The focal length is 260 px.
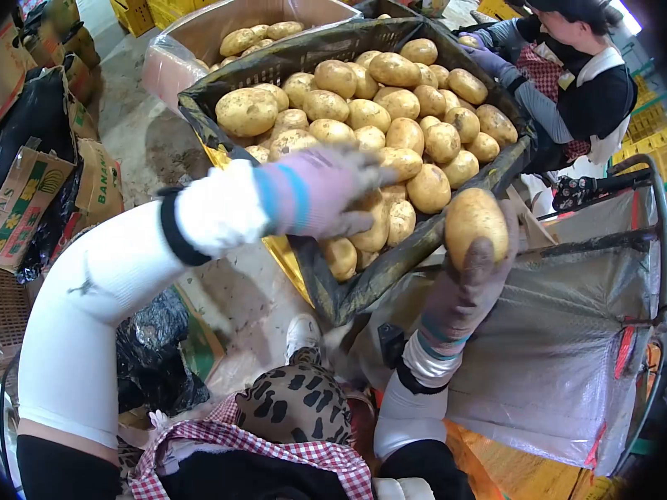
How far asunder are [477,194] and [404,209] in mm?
158

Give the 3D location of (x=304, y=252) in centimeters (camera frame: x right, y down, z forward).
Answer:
(-3.1, 0.3, 27.5)

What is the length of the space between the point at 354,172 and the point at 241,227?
118 mm

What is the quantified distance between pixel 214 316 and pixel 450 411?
2.093 feet

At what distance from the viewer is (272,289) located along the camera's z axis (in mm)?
705

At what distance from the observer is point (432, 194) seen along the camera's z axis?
37.5 cm

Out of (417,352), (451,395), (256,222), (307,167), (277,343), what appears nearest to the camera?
(256,222)

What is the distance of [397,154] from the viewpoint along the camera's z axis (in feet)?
1.15

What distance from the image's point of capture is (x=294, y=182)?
7.82 inches

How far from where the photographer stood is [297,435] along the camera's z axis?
208 mm

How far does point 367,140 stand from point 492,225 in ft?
0.86

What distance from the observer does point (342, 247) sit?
323 millimetres

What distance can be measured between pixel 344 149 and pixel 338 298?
0.17m

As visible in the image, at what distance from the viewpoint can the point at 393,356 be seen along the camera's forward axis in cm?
31.2

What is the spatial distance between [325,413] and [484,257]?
0.22 m

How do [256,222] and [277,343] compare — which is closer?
[256,222]

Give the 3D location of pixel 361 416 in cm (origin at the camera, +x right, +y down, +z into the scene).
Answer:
(8.5, 48.6, 63.6)

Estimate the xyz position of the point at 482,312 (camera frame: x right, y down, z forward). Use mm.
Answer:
(140, 59, 206)

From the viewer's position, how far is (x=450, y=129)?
14.50 inches

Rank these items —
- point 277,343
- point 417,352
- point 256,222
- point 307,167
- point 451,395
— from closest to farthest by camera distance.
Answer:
point 256,222 → point 307,167 → point 417,352 → point 451,395 → point 277,343

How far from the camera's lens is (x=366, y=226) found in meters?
0.28

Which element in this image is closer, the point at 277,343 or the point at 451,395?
the point at 451,395

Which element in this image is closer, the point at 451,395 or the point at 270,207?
the point at 270,207
